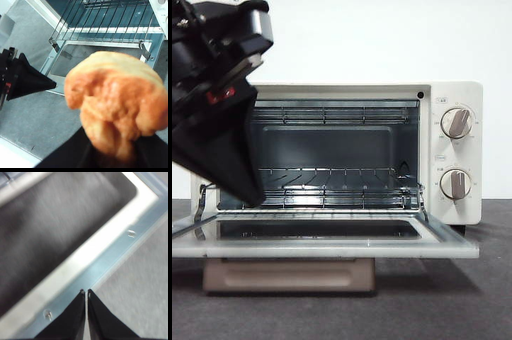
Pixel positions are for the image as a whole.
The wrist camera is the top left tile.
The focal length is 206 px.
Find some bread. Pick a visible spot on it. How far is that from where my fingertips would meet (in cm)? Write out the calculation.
Where the fingertips would meet: at (115, 114), depth ≈ 12.3 cm
Bread: at (117, 101), depth ≈ 7.8 cm
Ahead = object depth − fingertip depth = 7.8 − 12.3 = -4.5 cm
Right of the fingertips ≈ 0.0 cm
Down from the fingertips ≈ -1.6 cm
Distance = √(ahead² + right² + down²) = √((-4.5)² + 0.0² + (-1.6)²) = 4.8 cm
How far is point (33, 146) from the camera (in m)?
0.442
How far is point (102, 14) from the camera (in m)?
0.543
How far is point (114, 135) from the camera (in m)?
0.081
